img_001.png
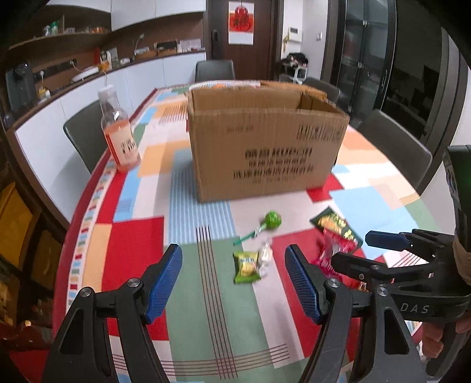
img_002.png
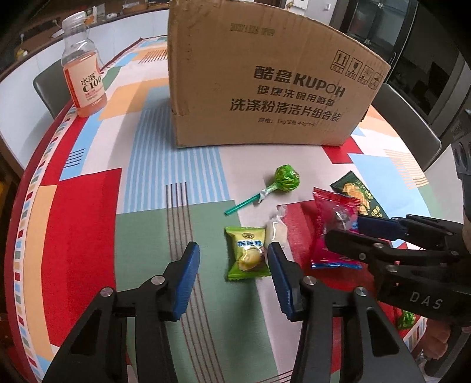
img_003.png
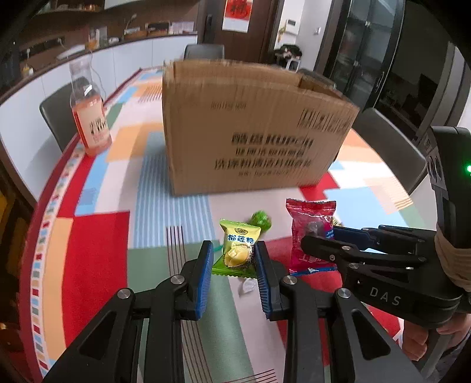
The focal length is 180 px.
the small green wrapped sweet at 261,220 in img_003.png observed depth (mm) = 207
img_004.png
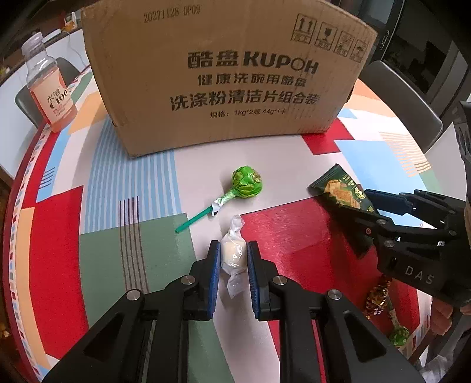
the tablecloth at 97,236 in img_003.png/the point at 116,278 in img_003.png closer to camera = point at 116,278 in img_003.png
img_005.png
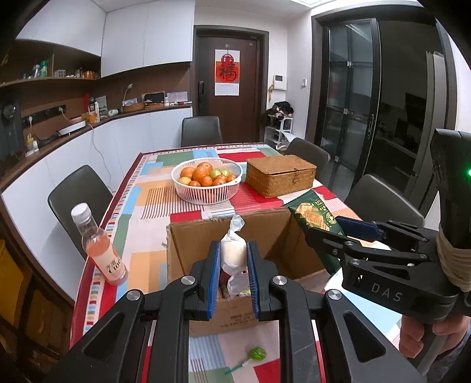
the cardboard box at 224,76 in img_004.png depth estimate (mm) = 109
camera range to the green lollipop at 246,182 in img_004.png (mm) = 135
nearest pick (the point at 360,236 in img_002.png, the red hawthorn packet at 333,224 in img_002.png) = point at 360,236 in img_002.png
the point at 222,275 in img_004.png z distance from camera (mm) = 120
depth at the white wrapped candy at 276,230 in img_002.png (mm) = 145
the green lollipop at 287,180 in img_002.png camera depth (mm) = 159
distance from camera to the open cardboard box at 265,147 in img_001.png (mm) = 232
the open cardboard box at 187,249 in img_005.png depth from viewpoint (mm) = 317
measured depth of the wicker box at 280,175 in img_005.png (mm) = 600
